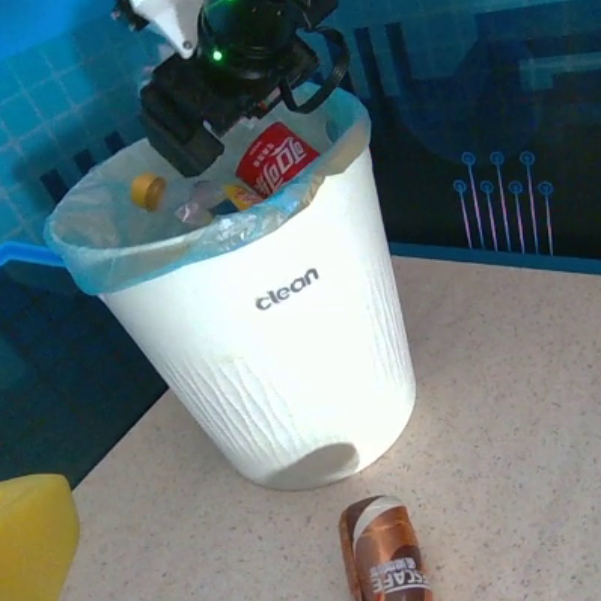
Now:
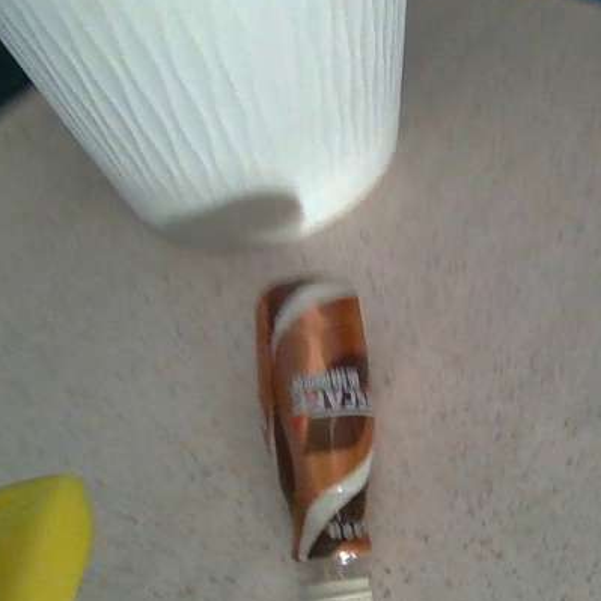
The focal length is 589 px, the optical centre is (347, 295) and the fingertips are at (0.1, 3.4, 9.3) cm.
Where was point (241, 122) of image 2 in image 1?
[314, 406]
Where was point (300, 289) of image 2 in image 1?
[365, 507]
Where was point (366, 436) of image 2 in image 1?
out of view
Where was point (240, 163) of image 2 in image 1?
[314, 431]
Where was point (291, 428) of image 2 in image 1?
out of view
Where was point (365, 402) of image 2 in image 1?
[421, 578]
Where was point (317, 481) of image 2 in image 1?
out of view
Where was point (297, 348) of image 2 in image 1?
[369, 547]
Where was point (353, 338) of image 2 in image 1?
[406, 533]
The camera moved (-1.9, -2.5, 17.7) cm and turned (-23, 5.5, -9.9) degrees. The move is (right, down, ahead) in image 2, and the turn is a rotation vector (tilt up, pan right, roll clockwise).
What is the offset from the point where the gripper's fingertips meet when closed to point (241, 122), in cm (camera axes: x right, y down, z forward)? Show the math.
Same point in image 1: (314, 406)
Lens distortion: small, but there's too little parallax to triangulate reliably
Depth ≈ 29.8 cm
Right of the camera = (x − centre x) × depth / focal length = (241 − 347) × 29.8 / 589 = -5.4 cm
Down from the camera = (y − centre y) × depth / focal length = (122 − 295) × 29.8 / 589 = -8.8 cm
Offset = (right, down, depth) − fingertips = (-5.4, -8.8, 29.8) − (0.1, 3.4, 9.3) = (-5.5, -12.2, 20.5) cm
Between the fingers? no
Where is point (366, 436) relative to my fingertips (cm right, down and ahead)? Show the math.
Same point in image 1: out of view, so can't triangulate
Depth ≈ 28.2 cm
Right of the camera = (x − centre x) × depth / focal length = (366 − 347) × 28.2 / 589 = 0.9 cm
Down from the camera = (y − centre y) × depth / focal length = (436 − 295) × 28.2 / 589 = 6.8 cm
Offset = (right, down, depth) − fingertips = (0.9, 6.8, 28.2) − (0.1, 3.4, 9.3) = (0.8, 3.4, 18.9) cm
Between the fingers? no
